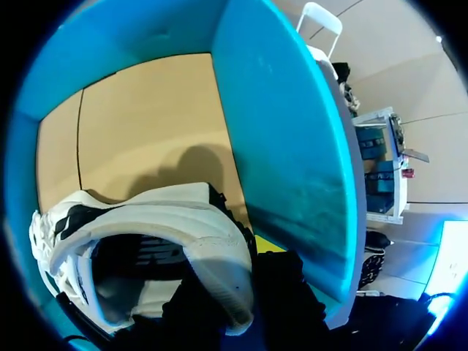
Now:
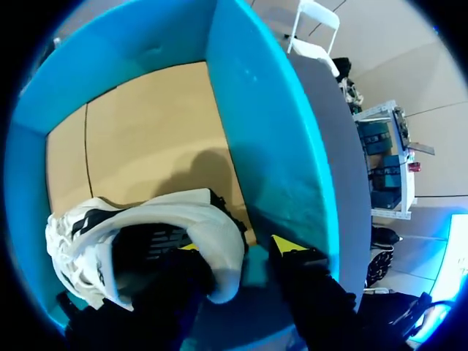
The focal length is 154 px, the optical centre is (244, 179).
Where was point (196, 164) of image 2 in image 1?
[195, 159]
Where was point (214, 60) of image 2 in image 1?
[221, 53]
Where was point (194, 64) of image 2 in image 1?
[198, 55]
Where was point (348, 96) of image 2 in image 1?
[345, 100]
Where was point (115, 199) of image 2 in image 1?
[104, 192]
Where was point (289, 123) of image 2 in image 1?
[311, 117]
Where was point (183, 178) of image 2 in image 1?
[181, 173]
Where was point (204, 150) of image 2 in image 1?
[205, 144]
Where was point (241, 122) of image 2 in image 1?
[250, 116]
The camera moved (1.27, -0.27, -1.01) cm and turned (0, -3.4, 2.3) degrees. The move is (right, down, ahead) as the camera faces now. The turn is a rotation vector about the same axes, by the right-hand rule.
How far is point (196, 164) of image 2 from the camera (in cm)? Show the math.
Same point in image 1: (195, 159)
Lens distortion: small
Without the rotation = (195, 159) rotated by (0, 3.4, -2.3) degrees = (204, 161)
Shift in x = 204 - 196 = 8 px, too small to triangulate
Estimated depth ~ 17.9 cm
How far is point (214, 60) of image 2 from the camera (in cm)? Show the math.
Same point in image 1: (221, 53)
Lens distortion: too large to triangulate
Estimated depth ~ 14.5 cm
